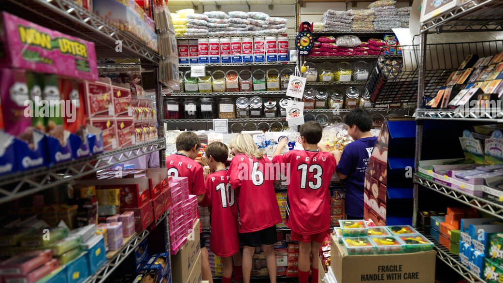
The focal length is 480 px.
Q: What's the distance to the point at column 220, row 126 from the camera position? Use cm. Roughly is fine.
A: around 405 centimeters
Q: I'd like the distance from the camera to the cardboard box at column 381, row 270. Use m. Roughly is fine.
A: around 1.80 meters
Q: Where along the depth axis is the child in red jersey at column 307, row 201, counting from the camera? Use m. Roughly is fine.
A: around 3.33 meters
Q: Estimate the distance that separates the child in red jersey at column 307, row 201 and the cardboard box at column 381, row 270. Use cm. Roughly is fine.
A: around 156 centimeters
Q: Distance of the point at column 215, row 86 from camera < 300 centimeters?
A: no
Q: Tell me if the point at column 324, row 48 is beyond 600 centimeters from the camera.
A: no
